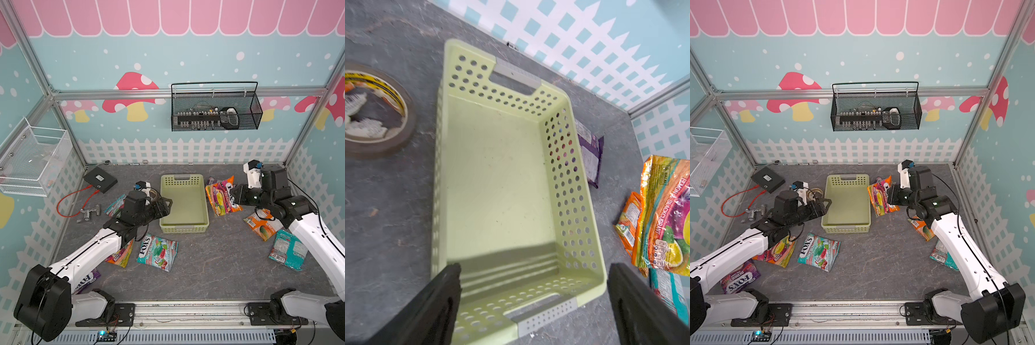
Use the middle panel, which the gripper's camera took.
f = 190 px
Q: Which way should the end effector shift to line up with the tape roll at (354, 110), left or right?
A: The answer is left.
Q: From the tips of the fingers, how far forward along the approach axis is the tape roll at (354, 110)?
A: I'd say 14.4 cm.
